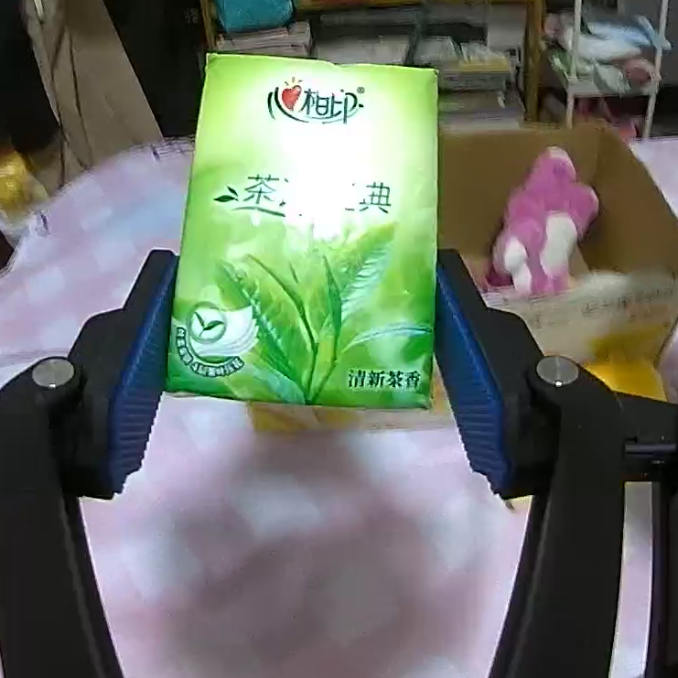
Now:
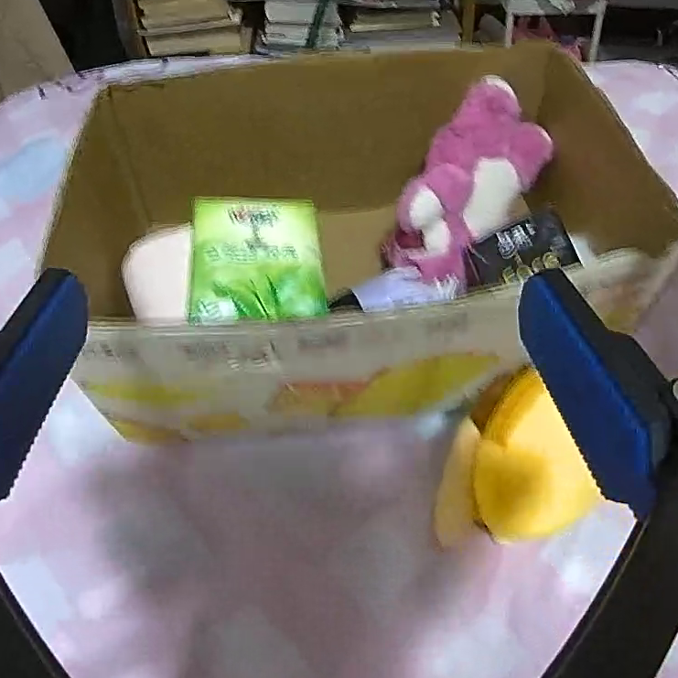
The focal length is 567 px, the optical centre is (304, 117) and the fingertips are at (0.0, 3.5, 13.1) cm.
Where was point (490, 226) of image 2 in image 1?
[558, 267]
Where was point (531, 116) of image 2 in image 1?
[584, 180]
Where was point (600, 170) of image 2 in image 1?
[638, 220]
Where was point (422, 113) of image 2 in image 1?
[494, 181]
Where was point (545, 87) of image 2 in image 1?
[598, 158]
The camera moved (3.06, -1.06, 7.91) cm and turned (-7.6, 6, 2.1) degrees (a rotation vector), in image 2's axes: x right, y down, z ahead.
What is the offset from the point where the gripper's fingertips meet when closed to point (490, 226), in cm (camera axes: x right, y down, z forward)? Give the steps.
Same point in image 1: (558, 267)
Lens distortion: too large to triangulate
Depth ≈ 27.0 cm
Right of the camera ≈ 9.4 cm
Down from the camera ≈ 5.5 cm
Offset = (right, down, depth) − fingertips = (9.4, 5.5, 27.0) − (0.0, 3.5, 13.1) = (9.4, 2.0, 13.9) cm
Between the fingers? no
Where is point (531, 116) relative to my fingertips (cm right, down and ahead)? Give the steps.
Same point in image 1: (584, 180)
Lens distortion: too large to triangulate
Depth ≈ 30.5 cm
Right of the camera ≈ 13.0 cm
Down from the camera ≈ -0.1 cm
Offset = (right, down, depth) − fingertips = (13.0, -0.1, 30.5) − (0.0, 3.5, 13.1) = (13.0, -3.6, 17.4) cm
Between the fingers? no
